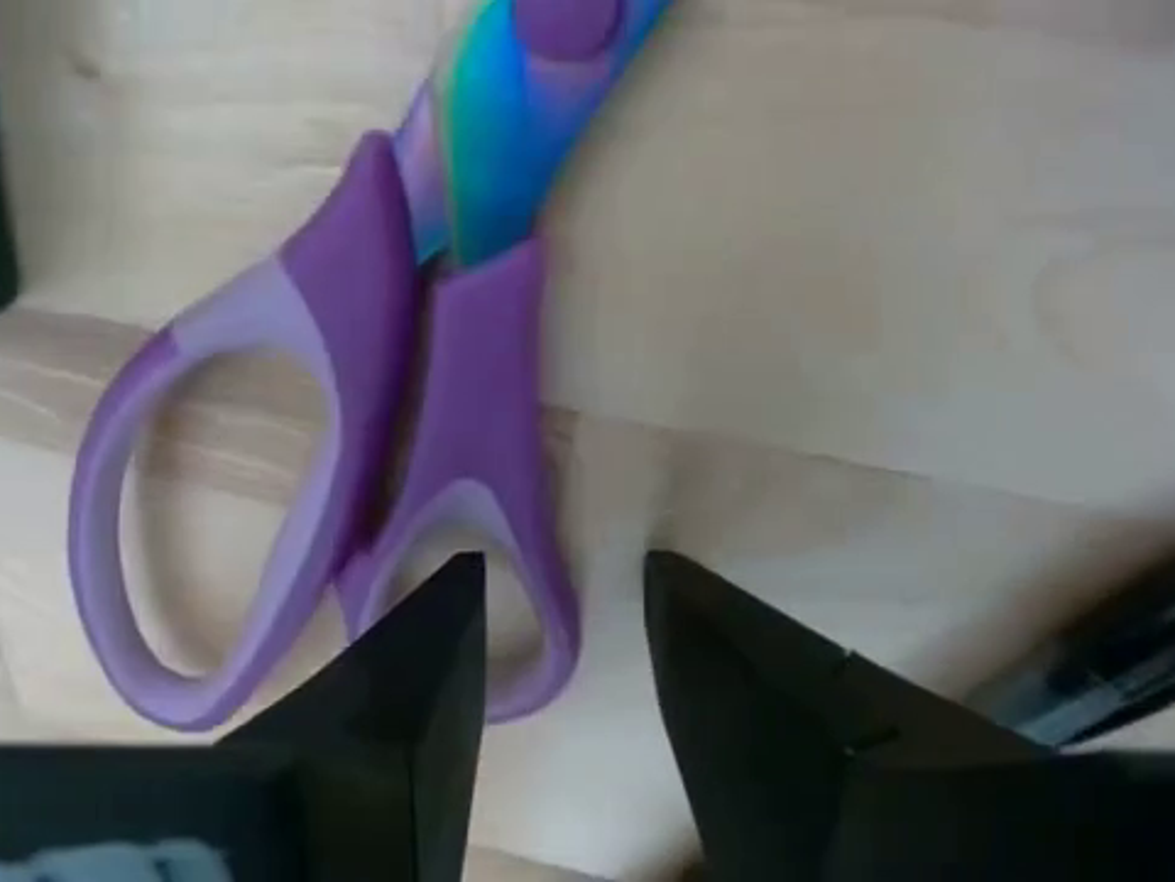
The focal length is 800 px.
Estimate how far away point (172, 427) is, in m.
0.115
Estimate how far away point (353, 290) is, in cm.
8.9
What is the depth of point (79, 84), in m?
0.094
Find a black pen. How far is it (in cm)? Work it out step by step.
Position in the image: (1149, 643)
Edges: (1109, 598), (1167, 706)
Apparent size = √((1167 − 1109)² + (706 − 598)²) = 123 px
Actual size ≈ 1.4 cm
Distance from the camera = focal length × actual size ÷ apparent size = 800 × 1.4 ÷ 123 = 9.1 cm
